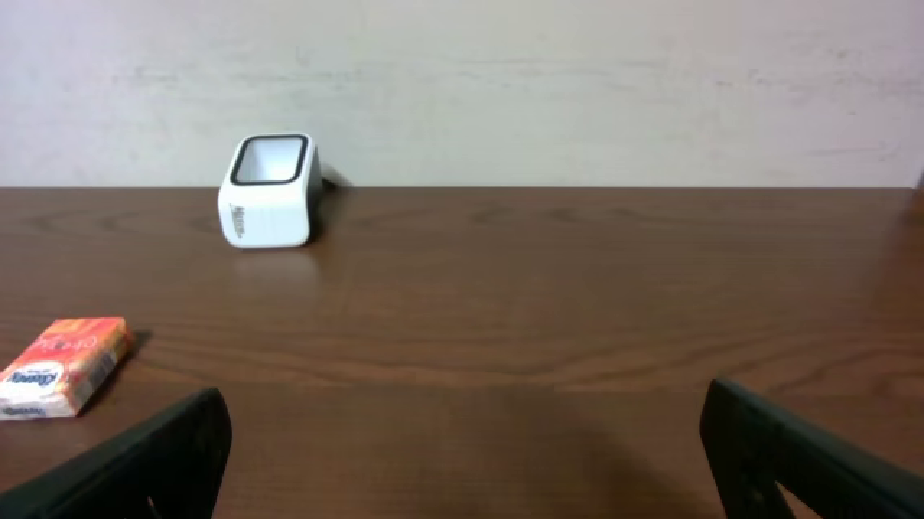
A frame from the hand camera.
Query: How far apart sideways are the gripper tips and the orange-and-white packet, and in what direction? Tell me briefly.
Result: Something like 25.6 cm left.
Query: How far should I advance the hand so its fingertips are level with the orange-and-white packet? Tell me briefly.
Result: Around 16.0 cm forward.
